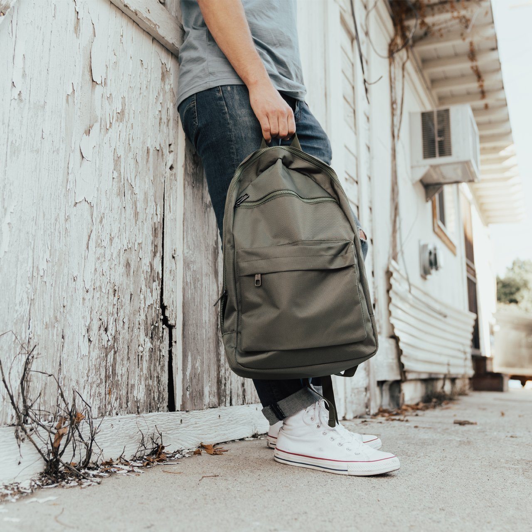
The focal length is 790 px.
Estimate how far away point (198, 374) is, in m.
2.055
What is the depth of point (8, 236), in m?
1.592
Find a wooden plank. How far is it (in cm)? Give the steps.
Location: (198, 291)
Endpoints: (188, 144), (200, 408)
Apparent size = √((200 − 188)² + (408 − 144)²) = 264 px
Actual size ≈ 70.2 cm
Distance from the camera = focal length × actual size / apparent size = 790 × 70.2 / 264 = 210.1 cm
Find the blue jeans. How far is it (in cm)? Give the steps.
Location: (221, 159)
Endpoints: (229, 85), (290, 415)
Apparent size = √((290 − 229)² + (415 − 85)²) = 336 px
Actual size ≈ 80.1 cm
Distance from the camera = focal length × actual size / apparent size = 790 × 80.1 / 336 = 188.3 cm
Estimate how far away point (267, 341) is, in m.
1.675
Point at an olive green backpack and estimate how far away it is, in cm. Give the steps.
Location: (293, 273)
Endpoints: (276, 147), (331, 424)
Apparent size = √((331 − 276)² + (424 − 147)²) = 282 px
Actual size ≈ 61.3 cm
Distance from the camera = focal length × actual size / apparent size = 790 × 61.3 / 282 = 171.7 cm
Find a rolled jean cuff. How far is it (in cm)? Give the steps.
Location: (290, 405)
Endpoints: (265, 417), (316, 393)
Apparent size = √((316 − 265)² + (417 − 393)²) = 56 px
Actual size ≈ 13.2 cm
Distance from the camera = focal length × actual size / apparent size = 790 × 13.2 / 56 = 186.2 cm
